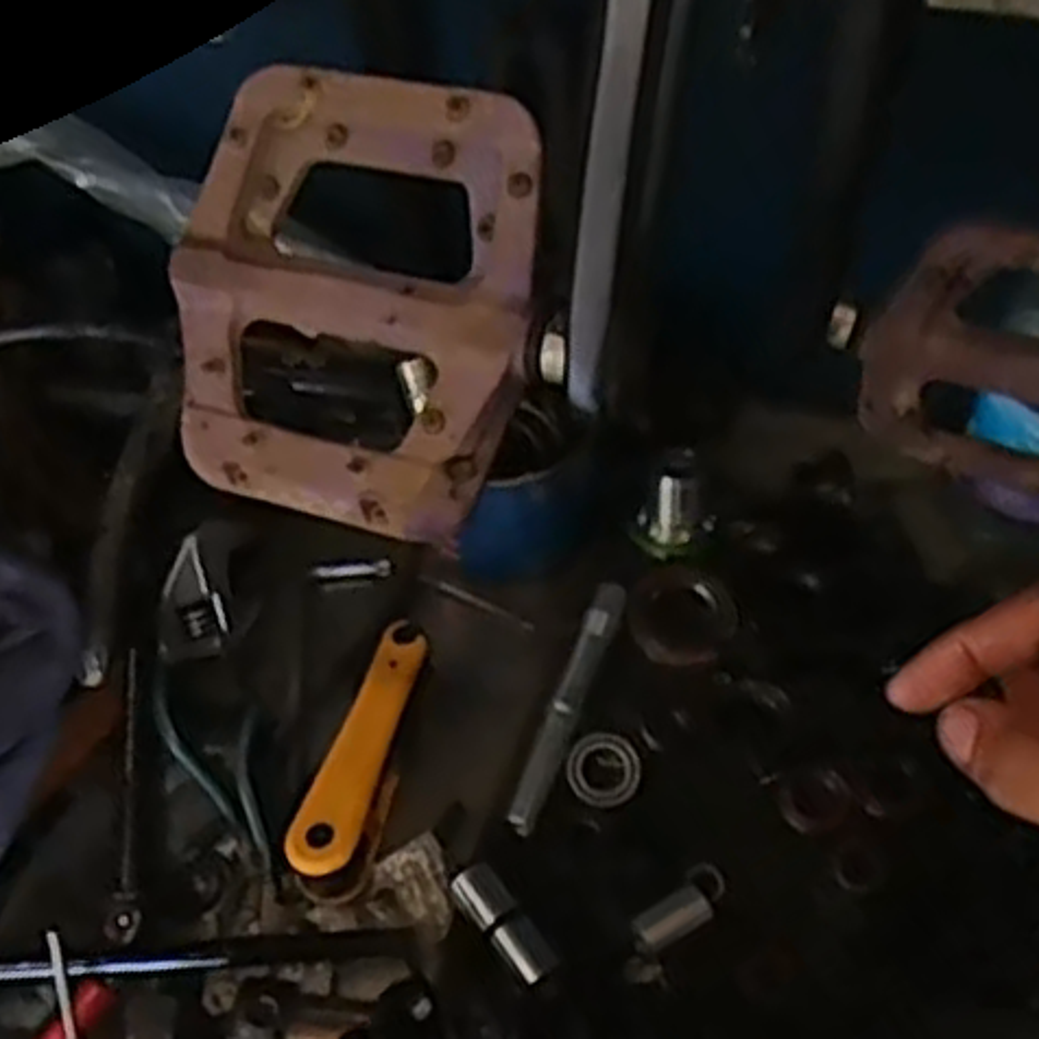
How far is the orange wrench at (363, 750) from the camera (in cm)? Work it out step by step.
Edge pixels: (423, 632), (302, 879)
Physical size across the line of sight: about 12.2 cm
Size in the image = sqrt((423 - 302)^2 + (879 - 632)^2) = 275 px
Focal length: about 1330 px
Distance from the camera = focal length * physical size / size in the image = 1330 * 12.2 / 275 = 59.0 cm
